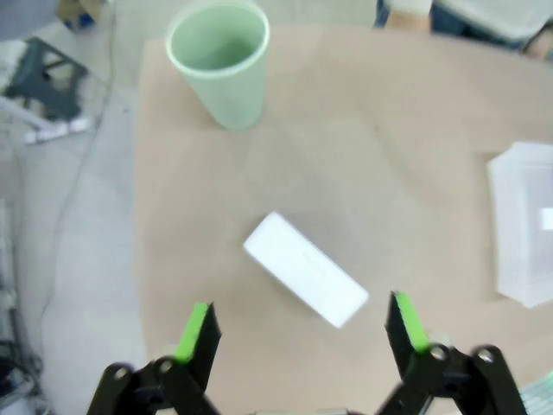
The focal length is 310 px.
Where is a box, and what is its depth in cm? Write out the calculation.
Location: (304, 269)
Endpoints: (257, 227), (354, 314)
Size in pixels = √((354 - 257)² + (314 - 227)²) = 130 px
Physical size ≈ 13.4 cm
Distance = focal length · physical size / size in pixels = 310 · 13.4 / 130 = 32.0 cm
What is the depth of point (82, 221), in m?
1.235
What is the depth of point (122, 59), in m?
1.323
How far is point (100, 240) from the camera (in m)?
1.227
